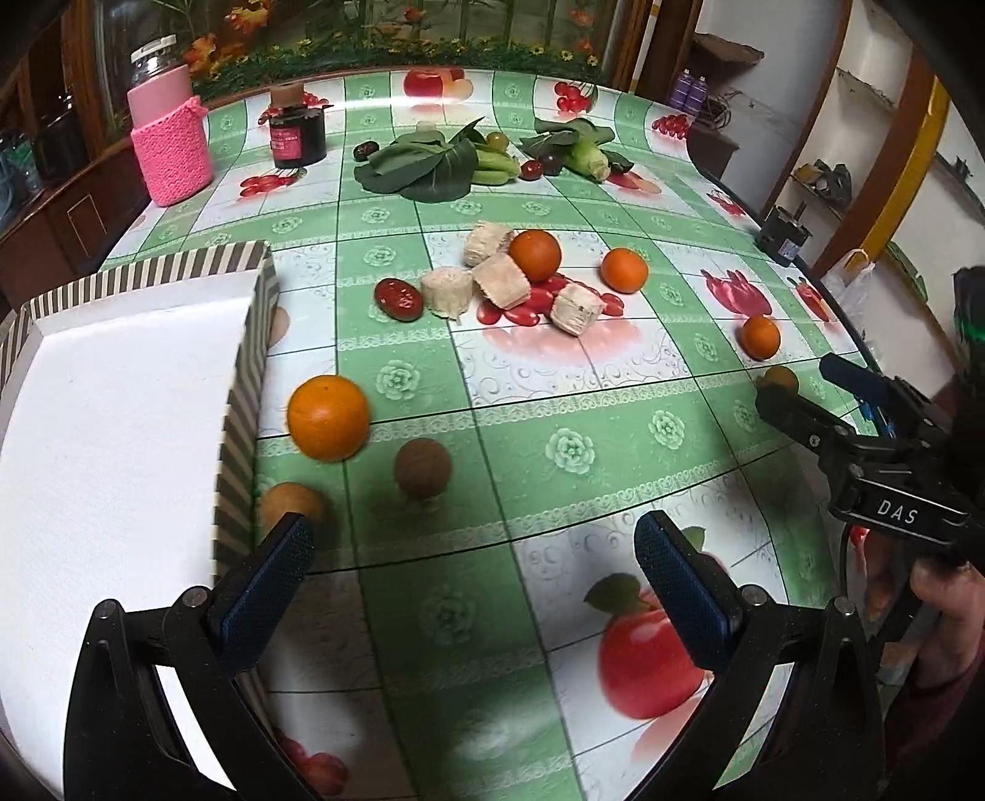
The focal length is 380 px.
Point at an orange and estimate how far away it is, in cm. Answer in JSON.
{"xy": [326, 410], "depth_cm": 12.8}
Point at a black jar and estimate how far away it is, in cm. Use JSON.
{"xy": [295, 126], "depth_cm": 25.7}
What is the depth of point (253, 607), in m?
0.068
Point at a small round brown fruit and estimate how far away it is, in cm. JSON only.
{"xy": [422, 466], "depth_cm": 14.7}
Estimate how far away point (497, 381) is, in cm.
17.8
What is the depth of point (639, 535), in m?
0.105
